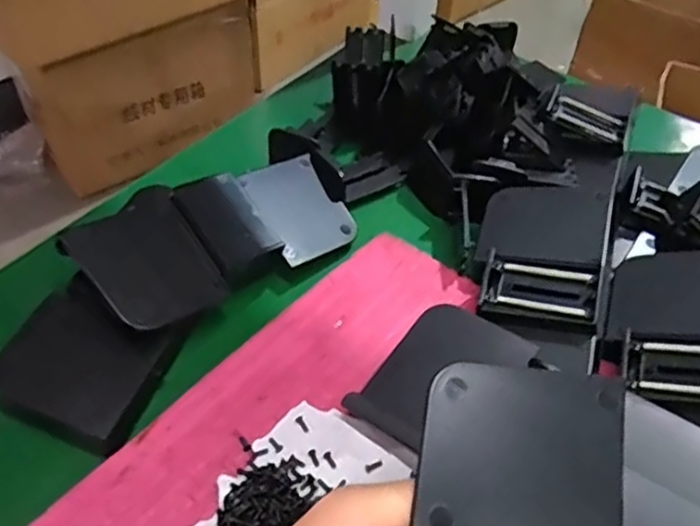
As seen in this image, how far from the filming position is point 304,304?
0.383m

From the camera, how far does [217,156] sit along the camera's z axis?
0.507m

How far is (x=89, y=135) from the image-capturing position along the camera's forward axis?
1.588 metres

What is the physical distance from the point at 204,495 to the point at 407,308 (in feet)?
0.486

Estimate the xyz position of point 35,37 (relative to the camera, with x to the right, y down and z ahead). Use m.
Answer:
(-0.569, -0.408, 1.227)

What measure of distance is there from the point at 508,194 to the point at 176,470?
24.7cm

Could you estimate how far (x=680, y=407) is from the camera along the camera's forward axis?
12.20 inches

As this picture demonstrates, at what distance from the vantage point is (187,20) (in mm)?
1393

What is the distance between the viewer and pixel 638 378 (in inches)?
12.77

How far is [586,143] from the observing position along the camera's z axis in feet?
1.545

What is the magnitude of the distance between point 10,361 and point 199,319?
0.326 ft

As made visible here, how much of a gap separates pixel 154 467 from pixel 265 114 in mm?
297

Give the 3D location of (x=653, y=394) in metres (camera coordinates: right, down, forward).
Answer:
(0.142, 0.062, 0.317)

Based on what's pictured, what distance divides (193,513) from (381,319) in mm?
142

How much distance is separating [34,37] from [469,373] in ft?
4.080

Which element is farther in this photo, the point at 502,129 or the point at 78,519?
the point at 502,129

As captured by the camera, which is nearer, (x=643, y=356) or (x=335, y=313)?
(x=643, y=356)

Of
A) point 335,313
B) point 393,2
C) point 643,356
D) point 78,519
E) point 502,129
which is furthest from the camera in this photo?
point 393,2

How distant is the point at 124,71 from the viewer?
4.632 feet

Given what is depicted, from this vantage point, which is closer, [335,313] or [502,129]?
[335,313]

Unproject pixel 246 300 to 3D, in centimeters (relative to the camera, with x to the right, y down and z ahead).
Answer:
(-6.0, 2.2, 39.3)

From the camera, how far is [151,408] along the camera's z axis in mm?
343

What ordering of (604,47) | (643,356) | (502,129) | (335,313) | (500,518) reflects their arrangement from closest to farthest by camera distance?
1. (500,518)
2. (643,356)
3. (335,313)
4. (502,129)
5. (604,47)
